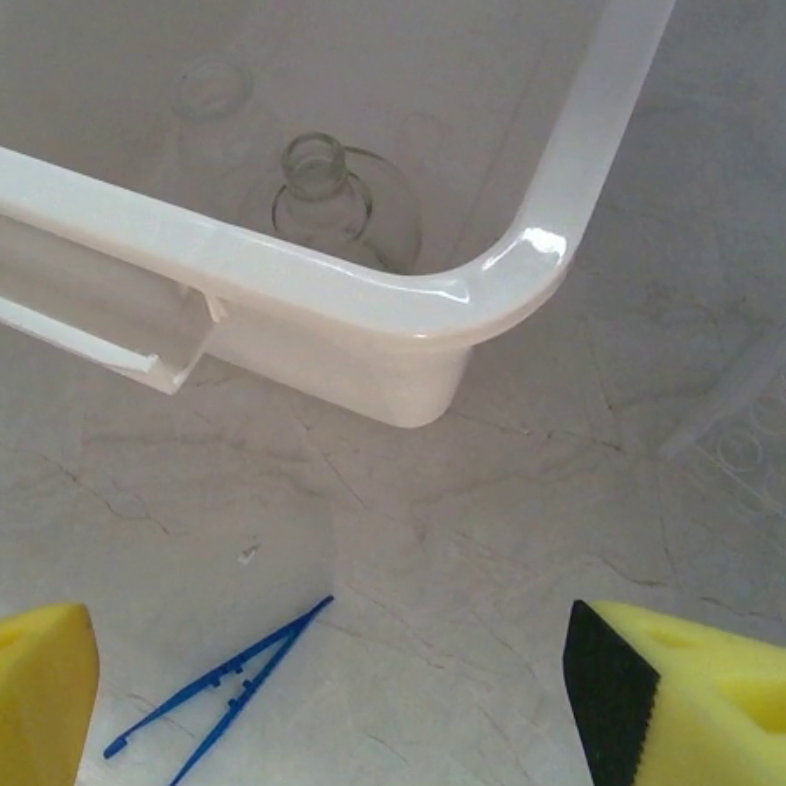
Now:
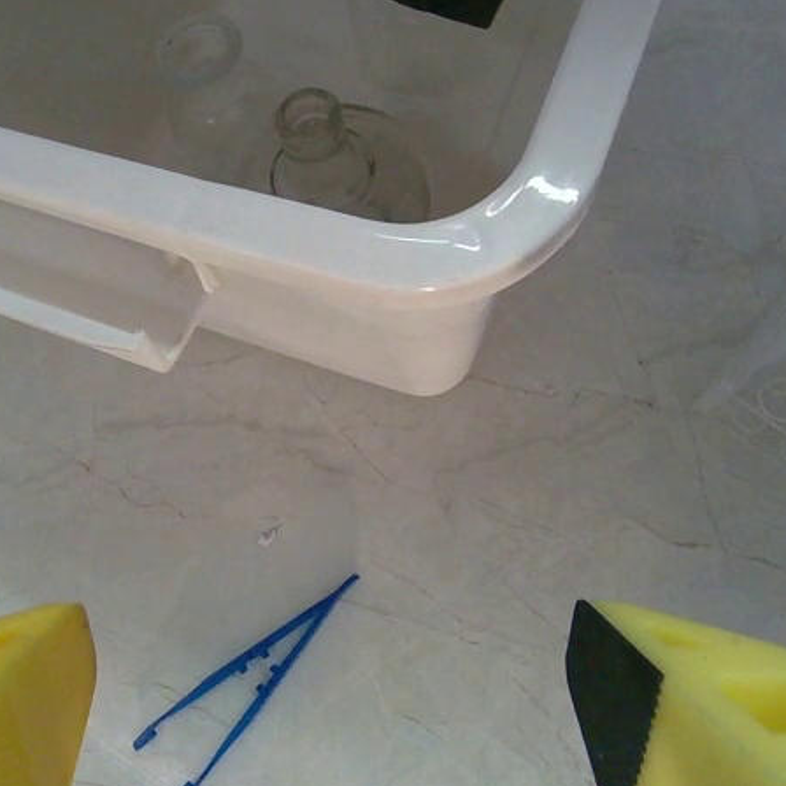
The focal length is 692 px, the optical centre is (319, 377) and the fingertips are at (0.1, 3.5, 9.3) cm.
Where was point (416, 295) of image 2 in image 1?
[409, 340]
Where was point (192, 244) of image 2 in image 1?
[206, 279]
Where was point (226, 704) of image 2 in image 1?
[198, 717]
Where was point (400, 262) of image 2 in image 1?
[397, 309]
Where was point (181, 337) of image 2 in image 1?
[188, 362]
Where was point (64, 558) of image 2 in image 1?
[45, 566]
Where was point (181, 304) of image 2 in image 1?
[190, 331]
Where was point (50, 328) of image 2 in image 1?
[66, 347]
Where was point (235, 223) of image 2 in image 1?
[247, 263]
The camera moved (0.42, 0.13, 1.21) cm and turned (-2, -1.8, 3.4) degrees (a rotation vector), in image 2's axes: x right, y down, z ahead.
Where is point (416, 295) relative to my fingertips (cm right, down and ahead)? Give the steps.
In image 1: (409, 340)
Lens distortion: small
Corrected for the turn = (409, 340) rotated by (2, 1.8, -3.4) degrees = (428, 310)
Shift in y = 310 - 295 = 15 px
Pixels from centre = 310 - 377 = -67 px
Depth = (focal length × move down - pixels from centre × move ahead) / shift = (692 × 0.13 - (-67) × 1.21) / 15 = (89.96 - (-81.07)) / 15 = 171.03 / 15 = 11.4 cm
Right of the camera = (x - centre x) × depth / focal length = (416 - 319) × 11.4 / 692 = 1.6 cm
Down from the camera = (y - centre y) × depth / focal length = (295 - 377) × 11.4 / 692 = -1.4 cm
Offset = (right, down, depth) - fingertips = (1.6, -1.4, 11.4) - (0.1, 3.5, 9.3) = (1.5, -4.9, 2.1) cm
If I closed now, would that point be between the fingertips? no
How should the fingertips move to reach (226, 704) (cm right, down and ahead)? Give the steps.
In image 1: (198, 717)
Lens distortion: small
Corrected for the turn = (198, 717) rotated by (2, 1.8, -3.4) degrees = (241, 692)
Shift in x = 241 - 226 = 15 px
Pixels from centre = 241 - 319 = -78 px
Depth = (focal length × move right - pixels from centre × move ahead) / shift = (692 × 0.42 - (-78) × 1.21) / 15 = (290.64 - (-94.38)) / 15 = 385.02 / 15 = 25.7 cm
Right of the camera = (x - centre x) × depth / focal length = (226 - 319) × 25.7 / 692 = -3.5 cm
Down from the camera = (y - centre y) × depth / focal length = (704 - 377) × 25.7 / 692 = 12.1 cm
Offset = (right, down, depth) - fingertips = (-3.5, 12.1, 25.7) - (0.1, 3.5, 9.3) = (-3.6, 8.6, 16.4) cm
If I closed now, would that point be between the fingertips? no
